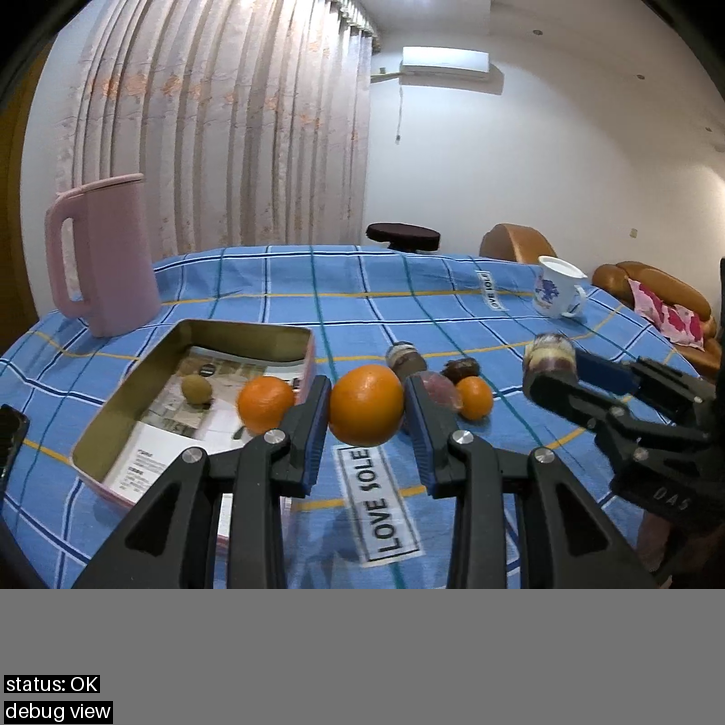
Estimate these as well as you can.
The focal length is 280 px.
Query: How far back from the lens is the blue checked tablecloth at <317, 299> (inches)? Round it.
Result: 16
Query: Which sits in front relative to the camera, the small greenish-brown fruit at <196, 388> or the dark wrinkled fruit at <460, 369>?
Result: small greenish-brown fruit
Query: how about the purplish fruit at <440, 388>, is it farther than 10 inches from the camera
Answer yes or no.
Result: No.
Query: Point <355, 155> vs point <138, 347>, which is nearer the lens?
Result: point <138, 347>
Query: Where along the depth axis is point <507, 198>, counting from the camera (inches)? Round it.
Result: 88
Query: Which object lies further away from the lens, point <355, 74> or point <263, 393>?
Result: point <355, 74>
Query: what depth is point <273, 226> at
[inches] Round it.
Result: 56
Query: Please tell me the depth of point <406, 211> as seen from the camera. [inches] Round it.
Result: 101
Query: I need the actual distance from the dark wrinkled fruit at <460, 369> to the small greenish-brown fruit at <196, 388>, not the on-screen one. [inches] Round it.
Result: 9
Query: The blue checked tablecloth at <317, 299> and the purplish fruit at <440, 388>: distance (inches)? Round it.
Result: 10
